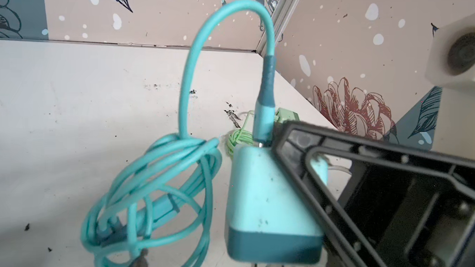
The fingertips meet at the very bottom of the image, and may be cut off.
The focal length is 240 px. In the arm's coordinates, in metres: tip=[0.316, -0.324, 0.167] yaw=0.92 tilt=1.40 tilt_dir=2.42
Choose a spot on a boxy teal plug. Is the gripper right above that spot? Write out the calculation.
Boxy teal plug: pixel (267, 202)
Going straight down, the gripper lands at: (235, 264)
Gap right in the image ≈ 0.005 m
Gap up in the image ≈ 0.014 m
Image right, in the arm's axes = (cos(yaw), sin(yaw)) = (cos(0.92), sin(0.92)) = (0.606, 0.796)
Image up, in the arm's axes = (-sin(yaw), cos(yaw)) = (-0.796, 0.606)
Move = gap right × image right + gap up × image up = 0.005 × (0.606, 0.796) + 0.014 × (-0.796, 0.606) = (-0.008, 0.012) m
Goal = tip + move = (0.316, -0.324) + (-0.008, 0.012) = (0.308, -0.312) m
Distance to move = √((-0.008)² + 0.012²) = 0.014 m
Lined up (within 0.02 m)? 0.014 < 0.02, so yes
